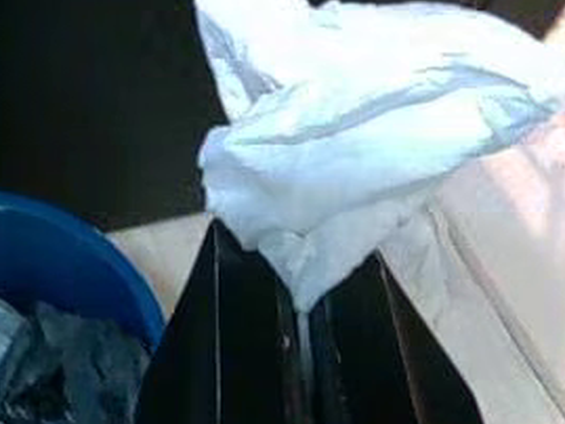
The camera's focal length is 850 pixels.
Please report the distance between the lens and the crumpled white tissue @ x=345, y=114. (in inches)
3.0
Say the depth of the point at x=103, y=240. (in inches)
25.9
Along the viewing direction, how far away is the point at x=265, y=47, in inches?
3.3
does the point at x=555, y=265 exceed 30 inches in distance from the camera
yep
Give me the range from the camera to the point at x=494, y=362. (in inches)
37.6
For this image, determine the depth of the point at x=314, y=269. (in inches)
3.2
